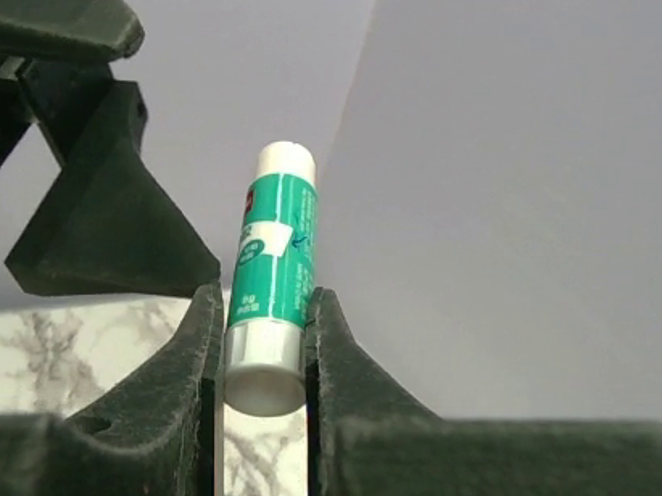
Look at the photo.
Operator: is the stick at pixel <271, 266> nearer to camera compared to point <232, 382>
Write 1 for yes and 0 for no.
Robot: 0
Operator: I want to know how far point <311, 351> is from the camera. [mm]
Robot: Estimated at 107 mm.
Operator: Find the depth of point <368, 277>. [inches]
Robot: About 33.4 in from the camera.
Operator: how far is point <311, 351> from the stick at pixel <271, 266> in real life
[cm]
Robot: About 4.1 cm apart.
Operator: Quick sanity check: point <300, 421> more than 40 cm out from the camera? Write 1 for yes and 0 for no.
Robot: 1
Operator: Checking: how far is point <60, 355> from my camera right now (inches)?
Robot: Roughly 26.6 in from the viewpoint.
